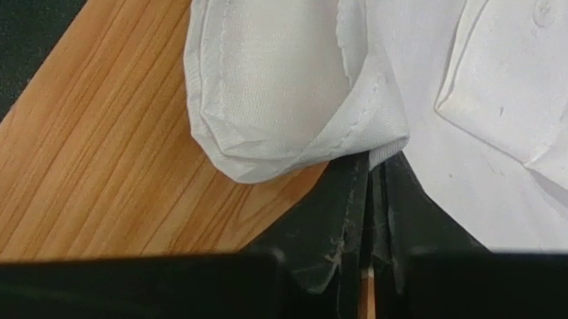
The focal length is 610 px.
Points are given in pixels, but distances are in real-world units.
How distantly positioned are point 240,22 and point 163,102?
33 mm

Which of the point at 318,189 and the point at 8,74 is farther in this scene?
the point at 8,74

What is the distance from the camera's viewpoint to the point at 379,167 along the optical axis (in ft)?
0.420

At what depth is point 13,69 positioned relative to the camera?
17.0cm

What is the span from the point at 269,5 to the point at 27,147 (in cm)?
7.5

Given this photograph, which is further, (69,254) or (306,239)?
(69,254)

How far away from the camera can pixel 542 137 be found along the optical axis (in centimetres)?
21.1

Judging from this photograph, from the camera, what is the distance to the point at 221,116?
0.569 ft

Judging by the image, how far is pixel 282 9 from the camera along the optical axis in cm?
17.6

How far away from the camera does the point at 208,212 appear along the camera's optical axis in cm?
19.3

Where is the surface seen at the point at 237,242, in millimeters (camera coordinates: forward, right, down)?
(197, -13, 25)

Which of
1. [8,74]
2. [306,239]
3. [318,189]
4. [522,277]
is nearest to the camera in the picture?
[522,277]

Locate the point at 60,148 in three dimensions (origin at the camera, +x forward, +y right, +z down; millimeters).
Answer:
(176, -60, -4)

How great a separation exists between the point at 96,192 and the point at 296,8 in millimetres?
77

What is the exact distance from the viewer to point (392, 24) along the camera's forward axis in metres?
0.178

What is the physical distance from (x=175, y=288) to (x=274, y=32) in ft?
0.480

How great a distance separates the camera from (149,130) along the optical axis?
18.2cm

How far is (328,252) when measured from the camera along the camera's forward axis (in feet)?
0.279

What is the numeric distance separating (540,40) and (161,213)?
0.141m

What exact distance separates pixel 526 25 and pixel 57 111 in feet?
0.502

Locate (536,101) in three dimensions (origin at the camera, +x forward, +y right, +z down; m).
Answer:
(0.209, 0.091, -0.020)

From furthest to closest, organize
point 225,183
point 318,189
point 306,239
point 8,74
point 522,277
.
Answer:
point 225,183 > point 8,74 > point 318,189 > point 306,239 > point 522,277

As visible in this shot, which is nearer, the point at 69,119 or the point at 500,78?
the point at 69,119
